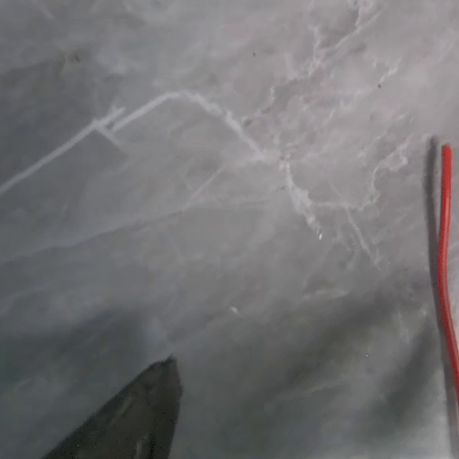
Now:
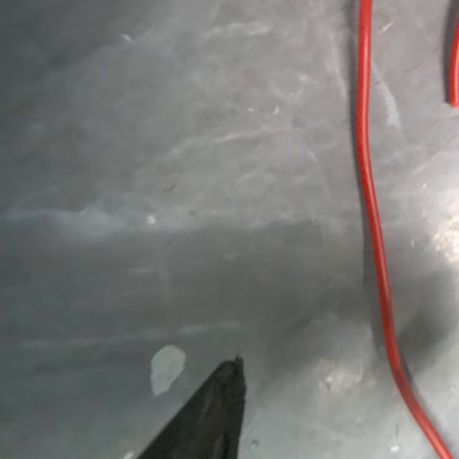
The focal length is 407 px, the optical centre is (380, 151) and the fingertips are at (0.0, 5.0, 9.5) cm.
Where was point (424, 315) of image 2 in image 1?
out of view
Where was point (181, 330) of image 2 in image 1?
out of view
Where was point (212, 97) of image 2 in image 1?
[300, 354]
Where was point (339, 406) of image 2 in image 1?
out of view
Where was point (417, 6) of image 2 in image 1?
out of view
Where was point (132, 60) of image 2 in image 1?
[237, 328]
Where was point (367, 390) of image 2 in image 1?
out of view
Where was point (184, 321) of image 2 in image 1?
out of view
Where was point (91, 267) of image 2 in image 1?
out of view
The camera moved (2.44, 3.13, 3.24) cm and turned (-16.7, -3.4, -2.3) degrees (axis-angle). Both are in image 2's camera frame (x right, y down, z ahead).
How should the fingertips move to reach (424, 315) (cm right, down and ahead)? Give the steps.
Match in image 1: out of view, so can't triangulate
Depth by eye ~ 11.4 cm
Right of the camera ~ 1.2 cm
Down from the camera ~ 4.3 cm
Offset = (right, down, depth) - fingertips = (1.2, 4.3, 11.4) - (0.0, 5.0, 9.5) = (1.2, -0.7, 1.9) cm
Would the fingertips close on that exact spot? no
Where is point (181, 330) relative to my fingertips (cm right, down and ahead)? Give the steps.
Match in image 1: out of view, so can't triangulate
Depth by eye ~ 10.6 cm
Right of the camera ~ -5.2 cm
Down from the camera ~ 4.4 cm
Offset = (right, down, depth) - fingertips = (-5.2, 4.4, 10.6) - (0.0, 5.0, 9.5) = (-5.2, -0.6, 1.1) cm
Would the fingertips close on that exact spot? no
